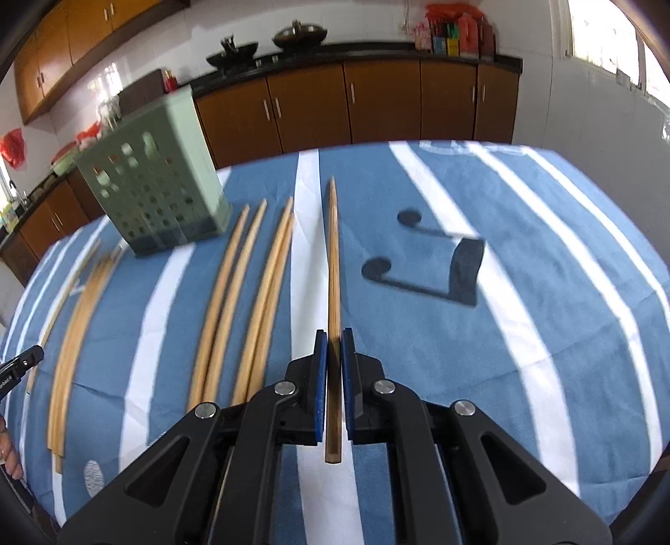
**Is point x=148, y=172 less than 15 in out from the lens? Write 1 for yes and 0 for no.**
1

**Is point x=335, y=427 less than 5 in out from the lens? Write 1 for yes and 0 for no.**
1

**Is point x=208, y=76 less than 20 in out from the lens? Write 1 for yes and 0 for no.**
0

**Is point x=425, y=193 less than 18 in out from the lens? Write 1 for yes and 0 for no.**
1

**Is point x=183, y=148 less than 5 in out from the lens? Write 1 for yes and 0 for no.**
0

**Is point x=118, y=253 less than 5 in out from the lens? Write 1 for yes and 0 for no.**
0

